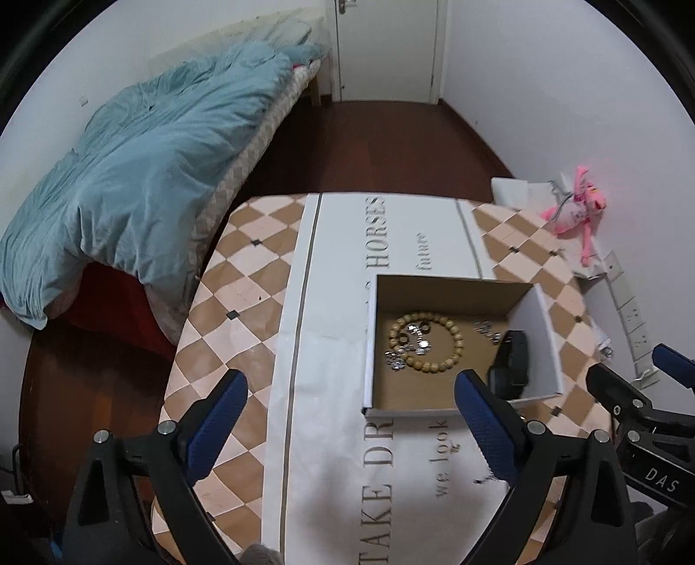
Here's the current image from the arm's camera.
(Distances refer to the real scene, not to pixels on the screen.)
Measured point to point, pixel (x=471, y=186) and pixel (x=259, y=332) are 1279 millimeters apart.
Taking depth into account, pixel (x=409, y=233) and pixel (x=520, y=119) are 1189 millimeters apart.
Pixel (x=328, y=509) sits 189 millimeters from the camera.
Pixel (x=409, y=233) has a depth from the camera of 363 millimeters.
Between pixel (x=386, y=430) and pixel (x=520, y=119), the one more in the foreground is pixel (x=386, y=430).
